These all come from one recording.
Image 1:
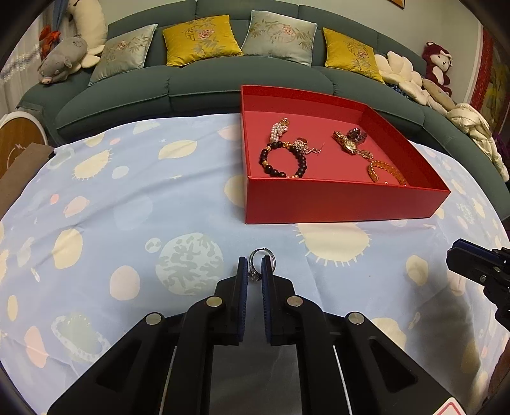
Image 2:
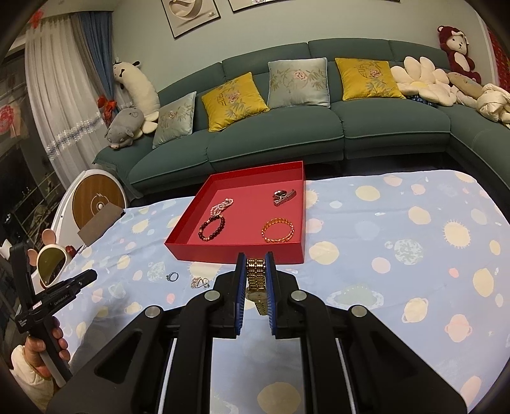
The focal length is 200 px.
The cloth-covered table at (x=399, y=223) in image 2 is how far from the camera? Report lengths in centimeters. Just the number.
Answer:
26.6
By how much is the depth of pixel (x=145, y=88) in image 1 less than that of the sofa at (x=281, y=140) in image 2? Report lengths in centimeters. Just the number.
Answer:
28.4
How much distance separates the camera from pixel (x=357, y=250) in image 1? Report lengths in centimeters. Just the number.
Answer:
15.0
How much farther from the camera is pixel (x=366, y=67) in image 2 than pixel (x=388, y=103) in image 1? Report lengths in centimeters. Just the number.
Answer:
16.1
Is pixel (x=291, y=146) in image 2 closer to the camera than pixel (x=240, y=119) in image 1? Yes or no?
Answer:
no
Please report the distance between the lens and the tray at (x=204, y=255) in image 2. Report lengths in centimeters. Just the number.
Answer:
31.3
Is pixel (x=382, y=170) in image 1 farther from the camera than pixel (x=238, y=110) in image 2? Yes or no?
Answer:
no
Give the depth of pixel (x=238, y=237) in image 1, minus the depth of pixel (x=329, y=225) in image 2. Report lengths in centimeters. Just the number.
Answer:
-16.5
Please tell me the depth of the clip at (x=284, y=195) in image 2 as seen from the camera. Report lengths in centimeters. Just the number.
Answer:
40.7
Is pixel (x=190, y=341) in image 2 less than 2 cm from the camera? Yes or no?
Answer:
no
